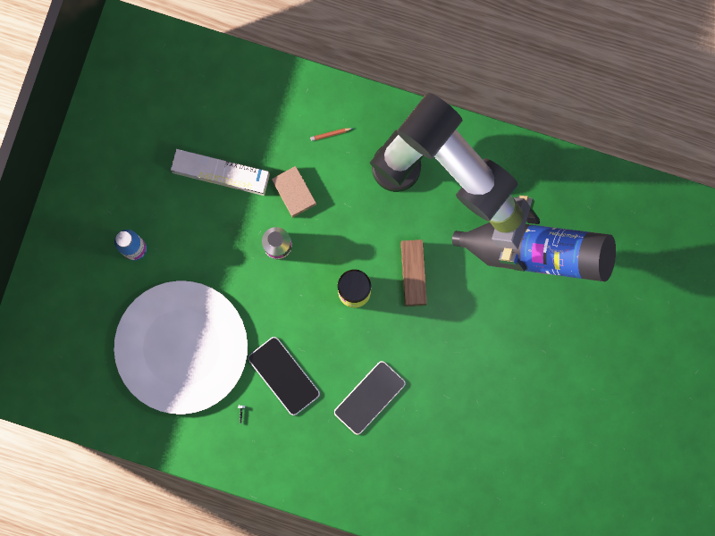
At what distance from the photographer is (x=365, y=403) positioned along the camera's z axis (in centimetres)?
334.7

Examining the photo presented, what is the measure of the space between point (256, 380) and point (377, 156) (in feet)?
1.69

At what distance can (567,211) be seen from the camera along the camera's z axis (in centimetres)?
339.6

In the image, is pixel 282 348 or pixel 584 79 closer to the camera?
pixel 282 348

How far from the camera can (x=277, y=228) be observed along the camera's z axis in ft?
10.86

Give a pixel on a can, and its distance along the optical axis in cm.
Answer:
[354, 288], 325.8 cm

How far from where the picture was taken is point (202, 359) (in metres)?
3.36

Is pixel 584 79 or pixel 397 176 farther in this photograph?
pixel 584 79

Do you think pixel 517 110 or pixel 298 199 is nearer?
pixel 298 199

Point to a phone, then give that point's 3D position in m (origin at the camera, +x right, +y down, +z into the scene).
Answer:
(369, 397), at (0.024, 0.261, 3.348)

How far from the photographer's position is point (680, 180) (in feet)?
11.16

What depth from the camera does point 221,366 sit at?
335.6cm

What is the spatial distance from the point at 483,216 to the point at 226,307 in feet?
2.19

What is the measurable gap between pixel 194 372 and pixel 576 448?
30.83 inches

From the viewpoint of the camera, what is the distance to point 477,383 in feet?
11.02

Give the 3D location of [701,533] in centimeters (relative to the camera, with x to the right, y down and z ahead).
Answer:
(68.5, 53.0, 332.6)

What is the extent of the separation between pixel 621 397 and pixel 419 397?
15.98 inches

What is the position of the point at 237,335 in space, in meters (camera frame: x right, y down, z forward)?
(-0.242, 0.136, 3.357)

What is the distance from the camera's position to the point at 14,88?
4.11 m
